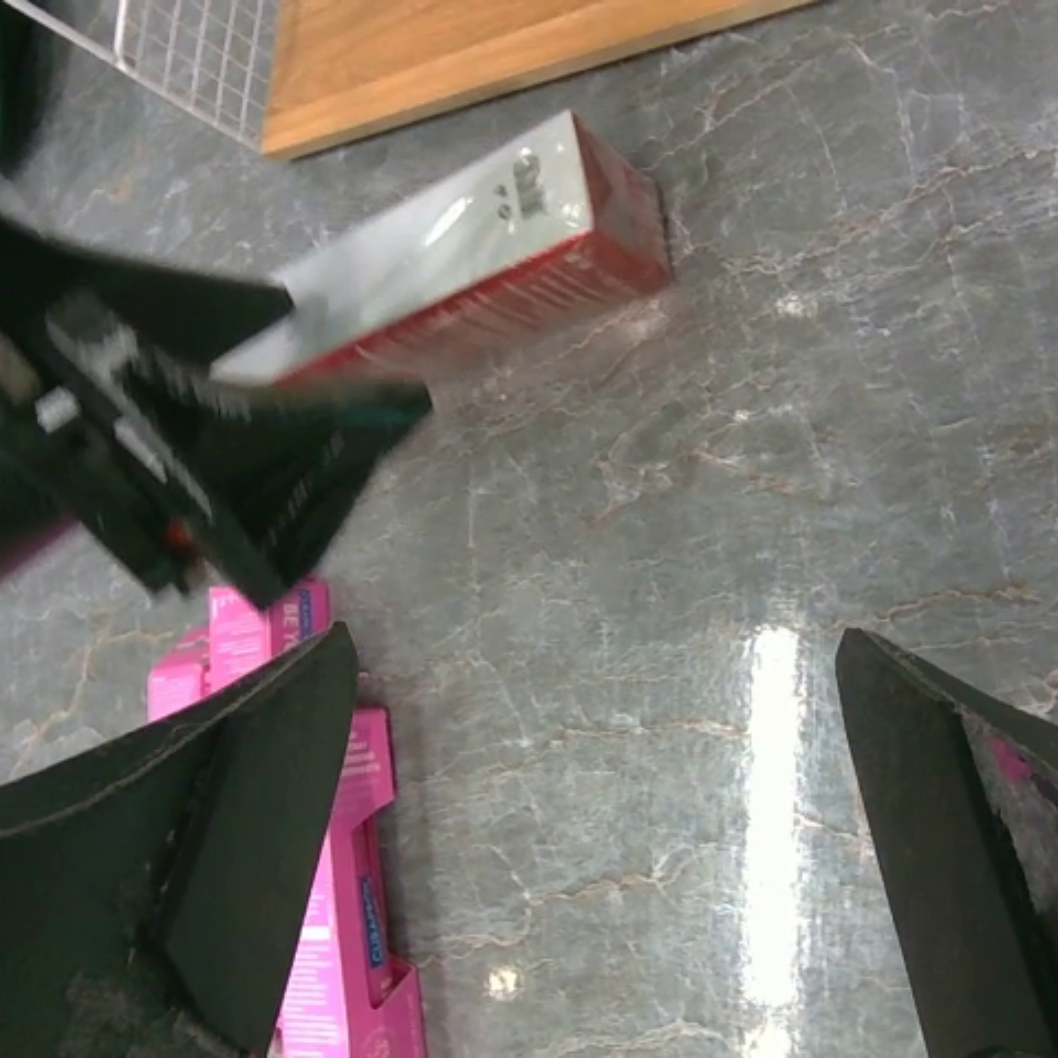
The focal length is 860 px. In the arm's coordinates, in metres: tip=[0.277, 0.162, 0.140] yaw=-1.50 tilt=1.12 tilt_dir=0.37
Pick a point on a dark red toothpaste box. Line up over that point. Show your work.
Dark red toothpaste box: at (501, 254)
Spot straight below the gripper: (824, 661)
Offset right in the image ~ -0.076 m
Offset up in the image ~ 0.126 m
Image right, in the arm's axes = (cos(yaw), sin(yaw)) = (cos(-1.50), sin(-1.50)) = (0.071, -0.997)
Image up, in the arm's axes = (-sin(yaw), cos(yaw)) = (0.997, 0.071)
Move = offset right * image right + offset up * image up = -0.076 * (0.071, -0.997) + 0.126 * (0.997, 0.071) = (0.120, 0.085) m
Goal = tip + move = (0.277, 0.162) + (0.120, 0.085) = (0.397, 0.247) m
Length of the move = sqrt(0.120**2 + 0.085**2) = 0.147 m
Lined up already (within 0.02 m)? 0.147 >= 0.02, so no
